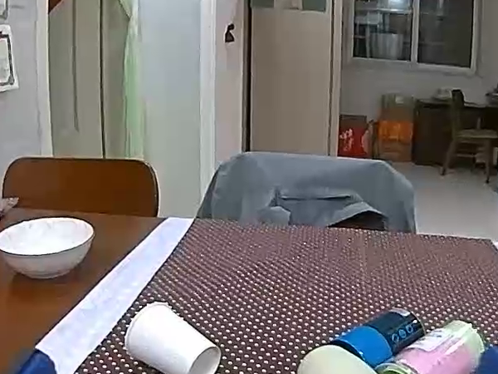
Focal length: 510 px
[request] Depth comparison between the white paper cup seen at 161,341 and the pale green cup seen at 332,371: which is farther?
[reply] The white paper cup.
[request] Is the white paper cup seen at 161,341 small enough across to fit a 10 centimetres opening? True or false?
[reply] True.
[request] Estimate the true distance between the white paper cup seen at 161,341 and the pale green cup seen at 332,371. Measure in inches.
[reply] 7.3 inches.
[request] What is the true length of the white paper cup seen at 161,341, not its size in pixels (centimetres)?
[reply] 10.7 centimetres.
